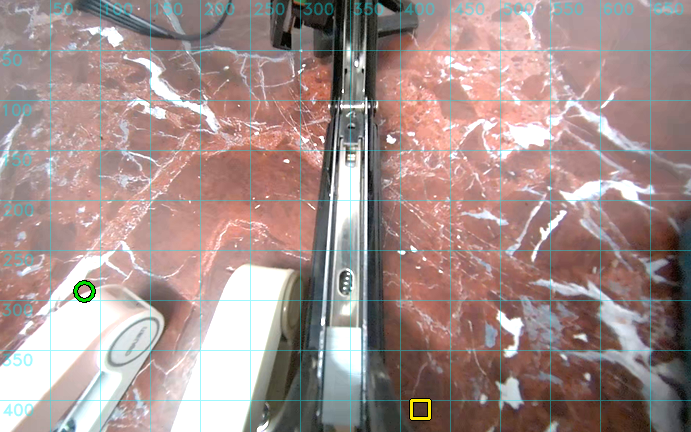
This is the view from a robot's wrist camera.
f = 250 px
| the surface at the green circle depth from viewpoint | 132 mm |
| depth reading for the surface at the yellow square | 104 mm |
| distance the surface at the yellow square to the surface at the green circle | 180 mm |
